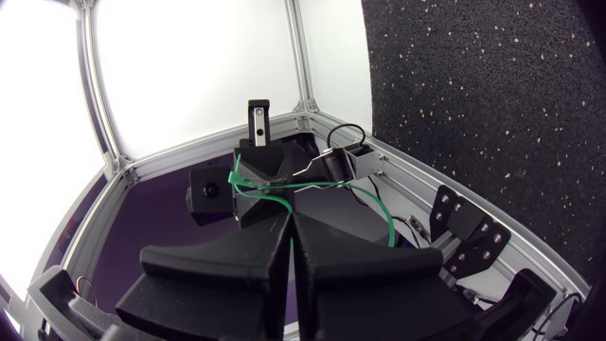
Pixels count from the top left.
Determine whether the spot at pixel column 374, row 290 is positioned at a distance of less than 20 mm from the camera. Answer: no
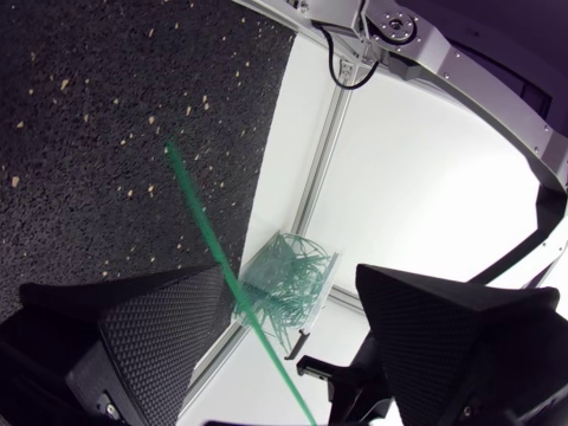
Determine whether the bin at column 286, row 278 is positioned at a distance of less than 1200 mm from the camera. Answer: yes
